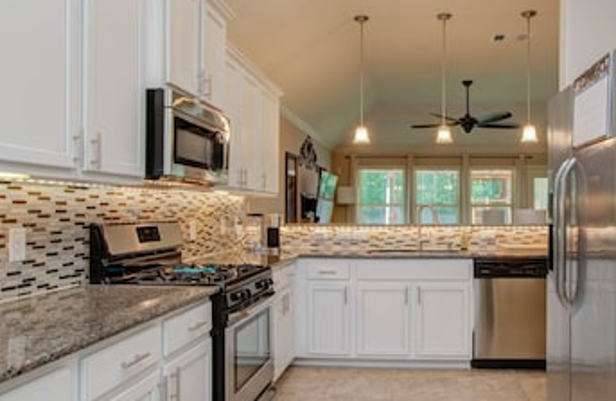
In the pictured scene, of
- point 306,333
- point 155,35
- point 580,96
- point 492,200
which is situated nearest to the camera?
point 580,96

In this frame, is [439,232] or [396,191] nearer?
[439,232]

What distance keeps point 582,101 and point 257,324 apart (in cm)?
197

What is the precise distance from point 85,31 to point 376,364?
326cm

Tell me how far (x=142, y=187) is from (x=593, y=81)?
2.22m

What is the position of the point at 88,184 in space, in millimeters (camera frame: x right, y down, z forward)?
(-884, -65, 2356)

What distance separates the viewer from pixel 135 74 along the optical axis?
7.98ft

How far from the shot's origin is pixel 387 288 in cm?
429

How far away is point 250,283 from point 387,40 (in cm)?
408

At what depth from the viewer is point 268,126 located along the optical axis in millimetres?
4474

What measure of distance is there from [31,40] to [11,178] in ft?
1.74

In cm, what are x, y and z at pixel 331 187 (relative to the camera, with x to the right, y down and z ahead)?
(40, -20, 862)

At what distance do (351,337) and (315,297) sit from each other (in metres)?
0.43

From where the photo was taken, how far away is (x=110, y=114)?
2234 millimetres

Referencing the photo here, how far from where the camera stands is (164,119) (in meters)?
2.50

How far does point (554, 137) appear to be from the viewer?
2.42 metres

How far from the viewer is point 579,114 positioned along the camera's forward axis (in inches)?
81.1

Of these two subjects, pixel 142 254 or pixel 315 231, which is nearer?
pixel 142 254

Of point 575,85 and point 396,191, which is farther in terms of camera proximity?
point 396,191

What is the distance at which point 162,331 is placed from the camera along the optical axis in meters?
2.02

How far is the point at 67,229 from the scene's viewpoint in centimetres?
250

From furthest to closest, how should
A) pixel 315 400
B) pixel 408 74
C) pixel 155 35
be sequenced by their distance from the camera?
1. pixel 408 74
2. pixel 315 400
3. pixel 155 35

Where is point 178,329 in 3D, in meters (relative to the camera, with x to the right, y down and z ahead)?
(-0.48, 0.49, 2.13)
